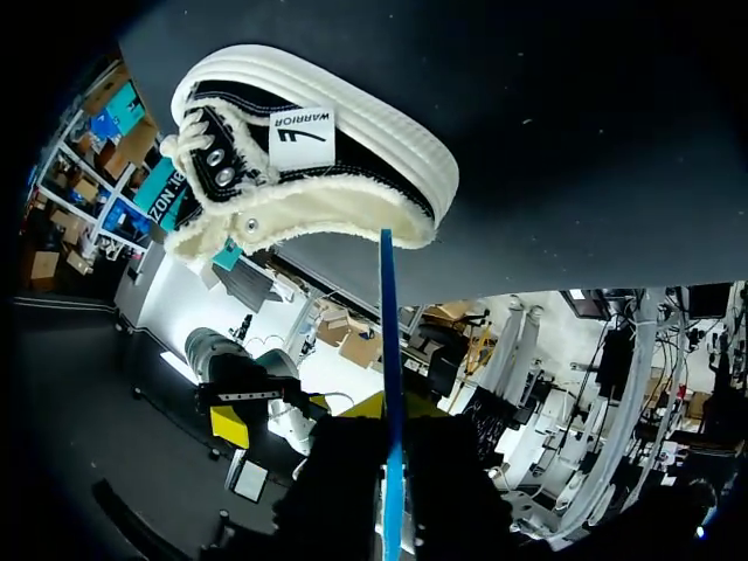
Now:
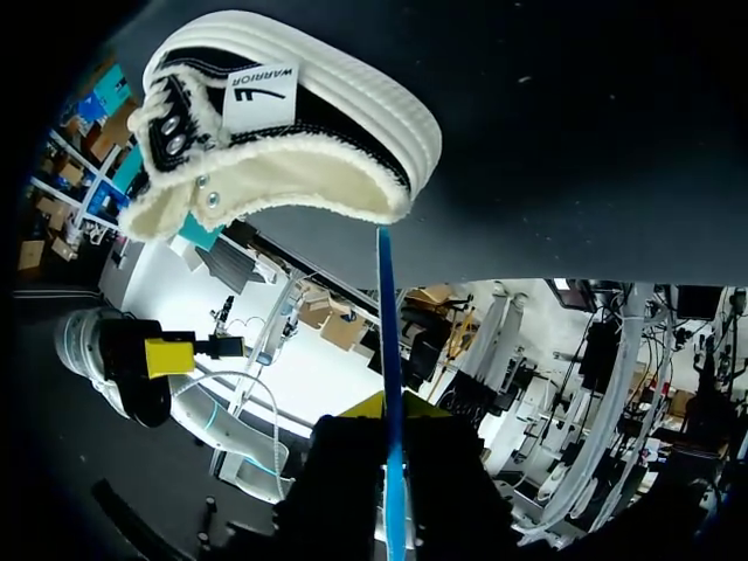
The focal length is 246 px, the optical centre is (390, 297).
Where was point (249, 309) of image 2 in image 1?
[267, 327]
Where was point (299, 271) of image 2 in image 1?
[318, 290]
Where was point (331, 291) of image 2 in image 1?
[349, 310]
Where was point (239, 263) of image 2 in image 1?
[256, 282]
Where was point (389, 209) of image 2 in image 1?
[417, 237]
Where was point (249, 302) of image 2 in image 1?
[267, 320]
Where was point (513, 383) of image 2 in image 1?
[531, 397]
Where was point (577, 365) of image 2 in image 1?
[594, 374]
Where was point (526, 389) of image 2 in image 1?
[544, 402]
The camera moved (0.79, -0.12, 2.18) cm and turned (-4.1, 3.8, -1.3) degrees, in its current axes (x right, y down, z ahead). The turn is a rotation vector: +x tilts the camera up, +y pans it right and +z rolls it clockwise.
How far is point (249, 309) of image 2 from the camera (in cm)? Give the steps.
In image 1: (267, 327)
Lens distortion: too large to triangulate
Depth by eye: about 276.3 cm
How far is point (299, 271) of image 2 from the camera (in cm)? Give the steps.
In image 1: (318, 290)
Lens distortion: small
With the camera's turn undone = (318, 290) rotated by (4.1, -3.8, 1.3) degrees = (300, 270)
Parallax in x = 300 - 299 = 1 px, too small to triangulate
Depth by eye: about 135.4 cm
